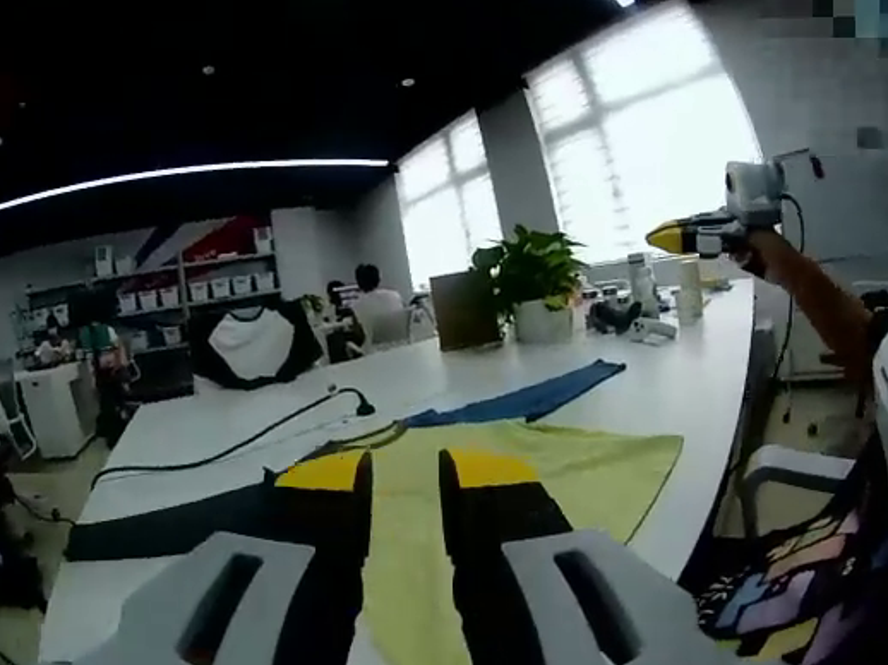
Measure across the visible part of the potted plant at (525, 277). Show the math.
Real span ≈ 33.3 cm
Edges: (516, 335), (533, 232)
Span in pixels = √((533 − 516)² + (335 − 232)²) = 104 px
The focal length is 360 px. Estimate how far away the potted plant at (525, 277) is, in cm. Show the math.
Distance from the camera = focal length × real span / span in pixels = 360 × 33.3 / 104 = 115.3 cm
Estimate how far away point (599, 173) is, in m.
2.384
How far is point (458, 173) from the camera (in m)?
3.756
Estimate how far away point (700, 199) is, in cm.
173.4
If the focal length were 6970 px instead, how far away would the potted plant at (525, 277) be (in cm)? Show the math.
Distance from the camera = focal length × real span / span in pixels = 6970 × 33.3 / 104 = 2231.7 cm
